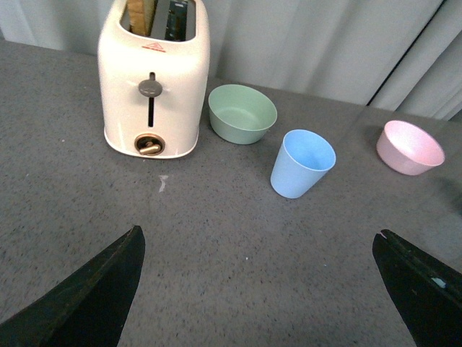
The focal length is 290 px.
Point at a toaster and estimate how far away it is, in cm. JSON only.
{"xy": [153, 75], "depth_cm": 30.9}
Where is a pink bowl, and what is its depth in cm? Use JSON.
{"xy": [417, 148], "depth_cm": 58.3}
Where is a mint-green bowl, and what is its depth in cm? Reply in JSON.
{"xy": [242, 112], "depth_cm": 54.2}
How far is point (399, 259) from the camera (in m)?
0.09
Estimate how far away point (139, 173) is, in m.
0.40
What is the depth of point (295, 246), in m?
0.39
